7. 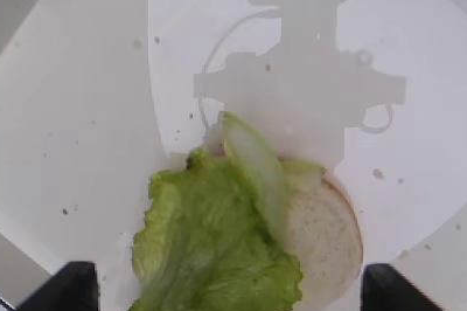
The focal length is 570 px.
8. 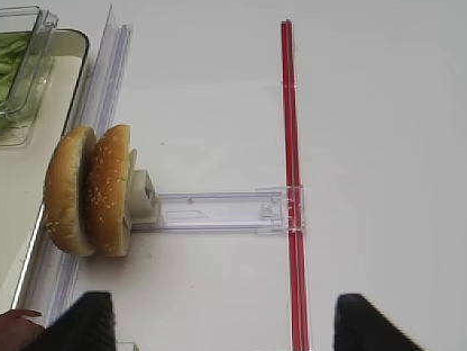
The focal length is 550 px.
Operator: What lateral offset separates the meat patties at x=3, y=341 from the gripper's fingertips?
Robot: Left: 12.1 cm.
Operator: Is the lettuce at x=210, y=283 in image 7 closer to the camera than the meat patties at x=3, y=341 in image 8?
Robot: Yes.
